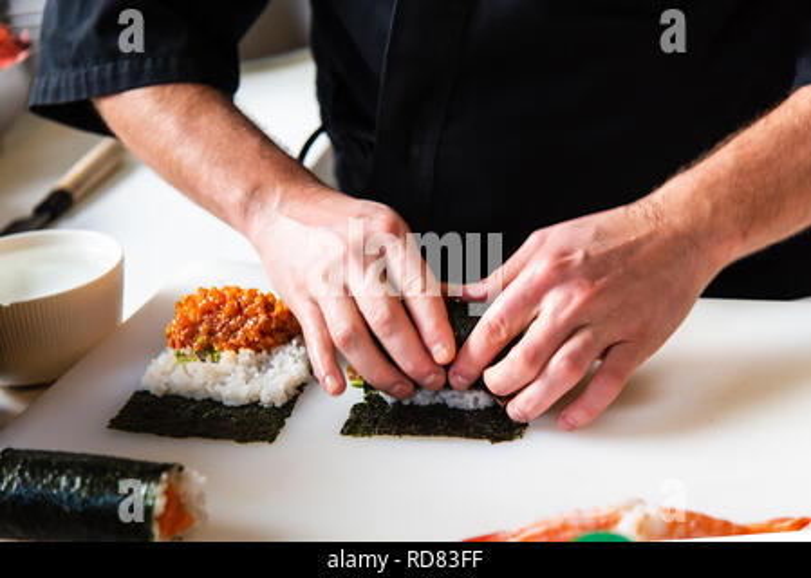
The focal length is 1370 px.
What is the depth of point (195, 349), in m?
0.818
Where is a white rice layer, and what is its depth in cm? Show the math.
Location: (233, 376)
Opposite edges: (141, 380), (309, 372)
Apparent span = √((309 - 141)² + (380 - 372)²) = 168 px
Physical span ≈ 9.8 cm
Distance = focal length · physical span / apparent span = 1370 · 9.8 / 168 = 79.9 cm
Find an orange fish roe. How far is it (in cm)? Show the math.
Location: (232, 320)
Opposite edges: (170, 322), (295, 320)
Apparent span = √((295 - 170)² + (322 - 320)²) = 125 px
Physical span ≈ 7.5 cm
Distance = focal length · physical span / apparent span = 1370 · 7.5 / 125 = 82.2 cm
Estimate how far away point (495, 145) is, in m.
0.910
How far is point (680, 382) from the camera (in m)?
0.798
